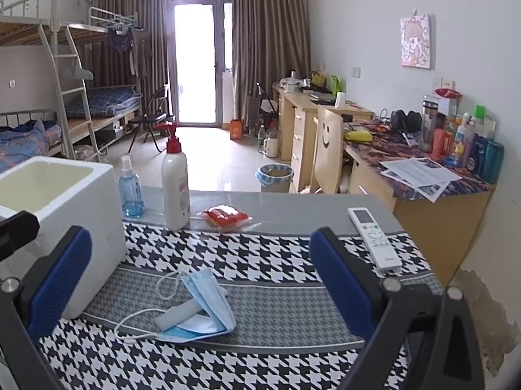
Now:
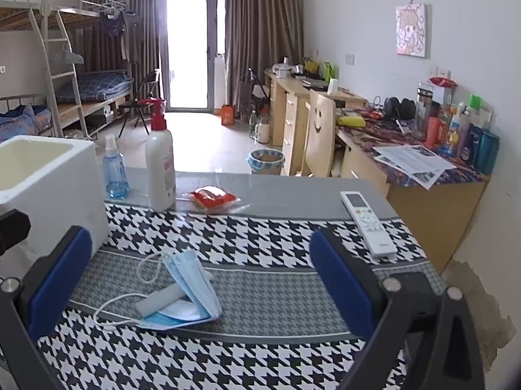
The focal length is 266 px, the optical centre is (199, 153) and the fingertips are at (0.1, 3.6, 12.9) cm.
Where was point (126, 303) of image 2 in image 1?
[145, 317]
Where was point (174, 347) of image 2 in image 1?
[192, 358]
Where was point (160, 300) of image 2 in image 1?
[178, 315]
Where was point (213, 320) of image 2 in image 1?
[229, 333]
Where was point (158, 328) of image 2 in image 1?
[177, 341]
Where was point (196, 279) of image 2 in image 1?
[213, 295]
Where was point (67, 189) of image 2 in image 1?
[89, 211]
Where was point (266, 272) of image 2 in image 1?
[277, 287]
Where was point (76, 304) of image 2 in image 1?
[97, 319]
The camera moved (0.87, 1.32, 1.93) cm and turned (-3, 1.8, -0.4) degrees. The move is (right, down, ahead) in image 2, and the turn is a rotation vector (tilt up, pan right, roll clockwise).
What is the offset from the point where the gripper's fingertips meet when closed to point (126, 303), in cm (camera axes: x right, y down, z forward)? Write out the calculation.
Same point in image 1: (145, 317)
Lens distortion: too large to triangulate
Depth by eye: about 27.0 cm
Right of the camera: about -8.7 cm
Down from the camera: about 17.8 cm
Offset = (right, down, depth) - fingertips = (-8.7, 17.8, 27.0) - (0.1, 3.6, 12.9) = (-8.8, 14.2, 14.1) cm
Would closing now pinch that exact spot? no
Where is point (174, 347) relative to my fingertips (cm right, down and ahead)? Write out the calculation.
Same point in image 1: (192, 358)
Lens distortion: too large to triangulate
Depth by eye: about 21.7 cm
Right of the camera: about -2.6 cm
Down from the camera: about 19.9 cm
Offset = (right, down, depth) - fingertips = (-2.6, 19.9, 21.7) - (0.1, 3.6, 12.9) = (-2.7, 16.3, 8.8) cm
Would closing now pinch that exact spot? no
